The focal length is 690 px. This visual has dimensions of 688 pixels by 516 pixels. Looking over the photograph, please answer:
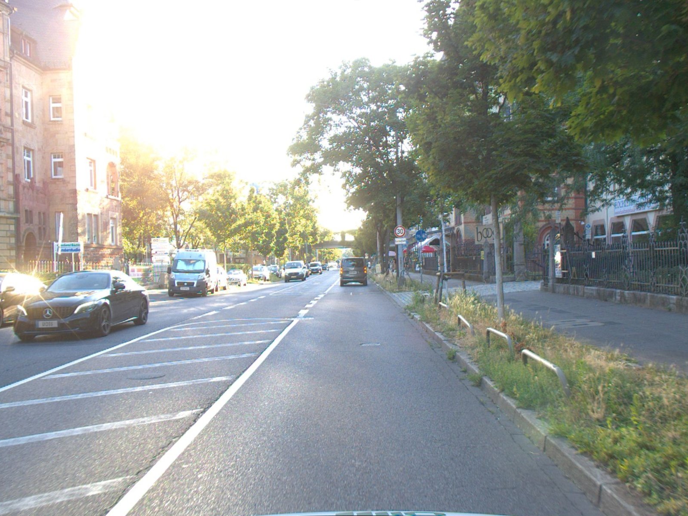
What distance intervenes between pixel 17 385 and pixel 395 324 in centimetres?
956

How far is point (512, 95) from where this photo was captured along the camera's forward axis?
5.85 m

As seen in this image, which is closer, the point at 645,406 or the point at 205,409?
the point at 645,406

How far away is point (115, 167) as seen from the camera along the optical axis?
5196cm

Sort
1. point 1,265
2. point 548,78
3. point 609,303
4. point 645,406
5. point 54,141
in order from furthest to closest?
point 54,141 → point 1,265 → point 609,303 → point 645,406 → point 548,78

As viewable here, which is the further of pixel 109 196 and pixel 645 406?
pixel 109 196

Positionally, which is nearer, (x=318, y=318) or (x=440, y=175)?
(x=440, y=175)

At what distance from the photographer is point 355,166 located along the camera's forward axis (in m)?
35.7

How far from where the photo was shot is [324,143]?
1456 inches

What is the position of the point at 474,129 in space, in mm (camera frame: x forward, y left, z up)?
(10728, -2026, 1902)

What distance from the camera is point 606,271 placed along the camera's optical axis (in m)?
21.6

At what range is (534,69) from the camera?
5.70 metres

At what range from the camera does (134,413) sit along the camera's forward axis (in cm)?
720

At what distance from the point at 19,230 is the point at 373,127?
71.4 ft

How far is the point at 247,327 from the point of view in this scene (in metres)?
16.7

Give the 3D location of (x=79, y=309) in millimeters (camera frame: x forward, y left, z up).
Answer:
(14968, 5664, -1050)

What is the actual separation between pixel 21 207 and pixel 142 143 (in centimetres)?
2810

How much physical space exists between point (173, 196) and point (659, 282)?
55853mm

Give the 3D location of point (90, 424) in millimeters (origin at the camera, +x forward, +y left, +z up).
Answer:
(6749, 2441, -1531)

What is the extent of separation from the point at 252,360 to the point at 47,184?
38.4 meters

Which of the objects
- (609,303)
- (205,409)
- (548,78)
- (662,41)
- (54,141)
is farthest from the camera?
(54,141)

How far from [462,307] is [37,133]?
121 ft

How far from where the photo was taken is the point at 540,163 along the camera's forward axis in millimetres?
10328
